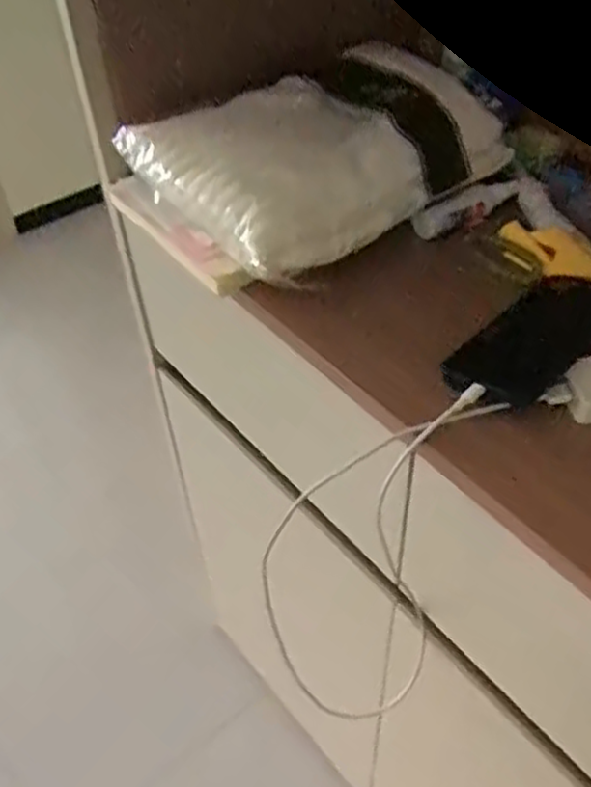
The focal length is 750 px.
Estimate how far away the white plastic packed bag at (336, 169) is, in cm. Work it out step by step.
Opposite edges: (114, 194), (455, 78)
Actual span ≈ 31.9 cm
Apparent span = √((455 − 114)² + (194 − 78)²) = 360 px
Distance from the camera = focal length × actual span / apparent span = 750 × 31.9 / 360 = 66.5 cm
